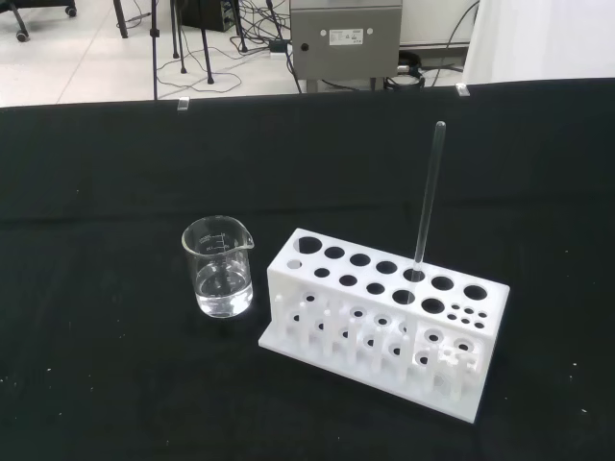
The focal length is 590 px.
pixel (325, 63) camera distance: 248 centimeters.
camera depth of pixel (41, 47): 310 centimeters.
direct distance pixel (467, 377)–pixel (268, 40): 276 centimeters.
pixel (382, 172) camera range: 87 centimeters.
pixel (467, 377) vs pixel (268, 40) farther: Pixel (268, 40).
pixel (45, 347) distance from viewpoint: 64 centimeters.
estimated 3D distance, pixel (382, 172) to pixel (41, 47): 283 centimeters.
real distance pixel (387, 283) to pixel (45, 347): 37 centimeters.
